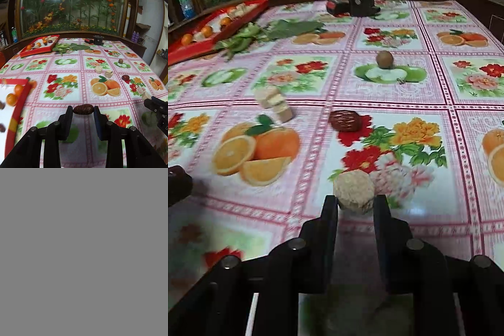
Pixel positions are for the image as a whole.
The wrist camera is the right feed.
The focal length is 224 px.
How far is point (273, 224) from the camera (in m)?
0.13
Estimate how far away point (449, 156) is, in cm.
15.5
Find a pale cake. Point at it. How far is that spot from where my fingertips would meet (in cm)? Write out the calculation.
Where the fingertips would meet: at (355, 208), depth ≈ 12.9 cm
Pale cake: at (354, 191), depth ≈ 12.2 cm
Forward = object depth − fingertip depth = 12.2 − 12.9 = -0.7 cm
Right of the fingertips ≈ -0.1 cm
Down from the fingertips ≈ -1.1 cm
Total distance = √(forward² + right² + down²) = √((-0.7)² + (-0.1)² + (-1.1)²) = 1.3 cm
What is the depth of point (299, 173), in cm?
15.6
